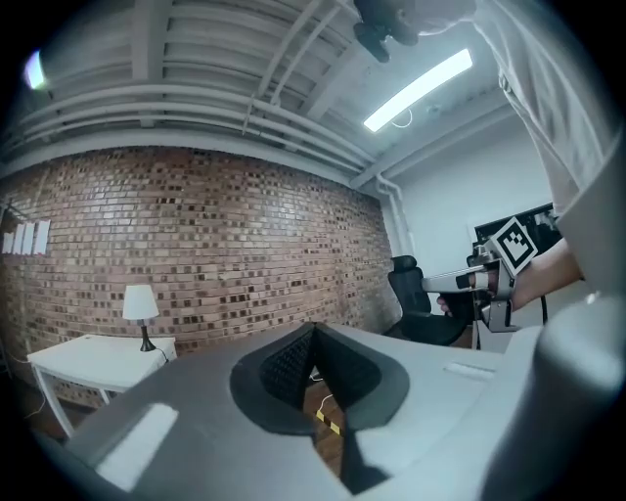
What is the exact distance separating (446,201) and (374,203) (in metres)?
1.213

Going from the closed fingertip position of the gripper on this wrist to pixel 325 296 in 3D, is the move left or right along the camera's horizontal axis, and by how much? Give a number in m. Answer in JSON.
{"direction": "right", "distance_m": 0.120}

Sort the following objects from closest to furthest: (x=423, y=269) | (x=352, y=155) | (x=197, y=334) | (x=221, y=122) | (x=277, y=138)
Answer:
(x=197, y=334) < (x=221, y=122) < (x=277, y=138) < (x=352, y=155) < (x=423, y=269)

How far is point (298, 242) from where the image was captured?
4.703 feet

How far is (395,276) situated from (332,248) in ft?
2.472

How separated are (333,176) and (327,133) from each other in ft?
2.295

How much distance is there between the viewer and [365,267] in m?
1.930

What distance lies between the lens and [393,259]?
1.464 m

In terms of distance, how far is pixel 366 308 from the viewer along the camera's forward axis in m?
1.753

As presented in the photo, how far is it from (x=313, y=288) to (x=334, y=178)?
156.2 cm

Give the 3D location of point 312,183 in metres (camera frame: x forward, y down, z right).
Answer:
(1.747, -0.793, -0.002)

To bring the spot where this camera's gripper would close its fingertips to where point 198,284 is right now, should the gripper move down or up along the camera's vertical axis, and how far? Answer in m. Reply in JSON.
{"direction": "down", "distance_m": 0.212}

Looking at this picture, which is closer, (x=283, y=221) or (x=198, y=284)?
(x=198, y=284)

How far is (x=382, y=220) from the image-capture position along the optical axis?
256.0 centimetres

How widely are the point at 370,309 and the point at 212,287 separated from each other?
1811mm

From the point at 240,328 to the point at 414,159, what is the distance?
272.9 centimetres

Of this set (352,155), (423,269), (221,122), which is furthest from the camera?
(423,269)

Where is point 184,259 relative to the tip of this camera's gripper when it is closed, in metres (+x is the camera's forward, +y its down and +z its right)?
(0.737, 0.039, -0.920)

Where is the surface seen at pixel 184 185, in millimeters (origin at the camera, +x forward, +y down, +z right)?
(927, -507, -1057)

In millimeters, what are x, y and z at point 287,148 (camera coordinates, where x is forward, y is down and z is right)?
(1613, -1229, -318)

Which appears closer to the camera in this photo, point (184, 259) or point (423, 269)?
point (184, 259)

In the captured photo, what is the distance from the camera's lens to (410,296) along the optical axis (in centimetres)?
128.7

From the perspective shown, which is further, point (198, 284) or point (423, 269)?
point (423, 269)

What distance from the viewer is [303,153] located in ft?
5.693

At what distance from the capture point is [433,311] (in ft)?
5.848

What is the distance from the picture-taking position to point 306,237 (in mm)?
1503

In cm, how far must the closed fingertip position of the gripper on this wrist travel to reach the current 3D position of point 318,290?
137.2
